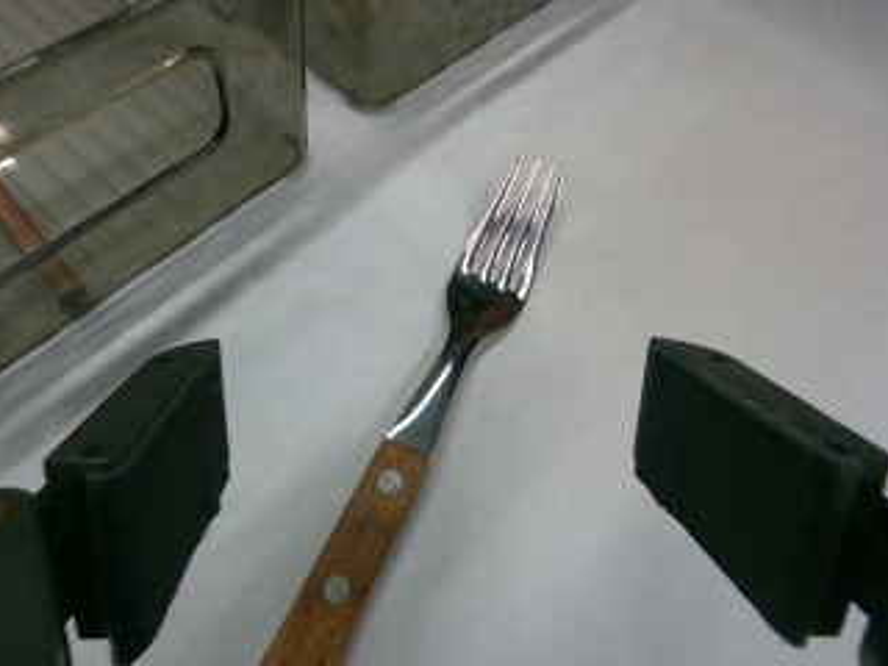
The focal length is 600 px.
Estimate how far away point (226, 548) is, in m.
0.146
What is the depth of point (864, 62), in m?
0.263
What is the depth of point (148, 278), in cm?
18.2
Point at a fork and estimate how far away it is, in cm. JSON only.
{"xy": [489, 284], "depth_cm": 18.8}
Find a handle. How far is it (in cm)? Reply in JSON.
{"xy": [314, 634], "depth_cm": 13.1}
